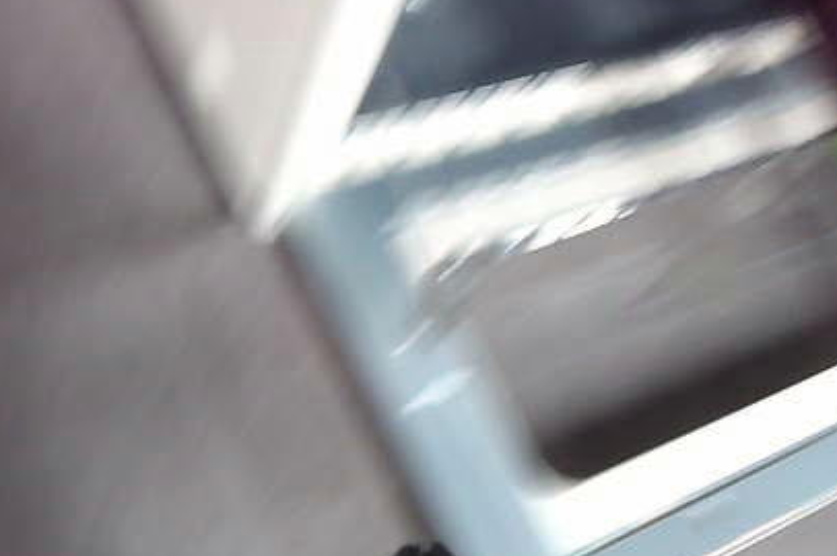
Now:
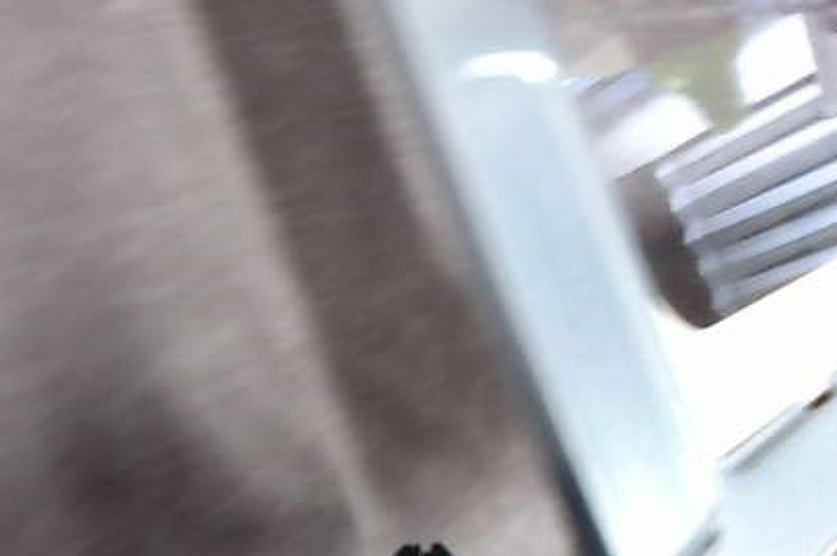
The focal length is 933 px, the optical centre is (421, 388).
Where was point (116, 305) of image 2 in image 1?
[305, 485]
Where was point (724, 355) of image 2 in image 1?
[622, 486]
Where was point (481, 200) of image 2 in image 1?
[450, 431]
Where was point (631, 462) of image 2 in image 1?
[532, 551]
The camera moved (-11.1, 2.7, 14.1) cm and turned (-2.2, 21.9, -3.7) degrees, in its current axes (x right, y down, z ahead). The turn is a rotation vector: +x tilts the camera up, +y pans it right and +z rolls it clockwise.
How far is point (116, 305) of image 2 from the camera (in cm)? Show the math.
Match in image 1: (305, 485)
Lens distortion: small
With the camera's turn undone = (305, 485) rotated by (2.2, -21.9, 3.7) degrees = (-101, 438)
Parallax in x = -101 - 116 = -217 px
Pixels from centre = -101 - 421 = -522 px
Depth = (focal length * move right - pixels from centre * move ahead) / parallax = (933 * (-11.1) - (-522) * 14.1) / (-217) = (-10356.3 - (-7360.2)) / (-217) = -2996.1 / (-217) = 13.8 cm
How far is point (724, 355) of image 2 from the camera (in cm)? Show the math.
Match in image 1: (622, 486)
Lens distortion: small
With the camera's turn undone = (622, 486) rotated by (2.2, -21.9, 3.7) degrees = (255, 450)
Parallax in x = 255 - 724 = -469 px
Pixels from centre = 255 - 421 = -166 px
Depth = (focal length * move right - pixels from centre * move ahead) / parallax = (933 * (-11.1) - (-166) * 14.1) / (-469) = (-10356.3 - (-2340.6)) / (-469) = -8015.7 / (-469) = 17.1 cm
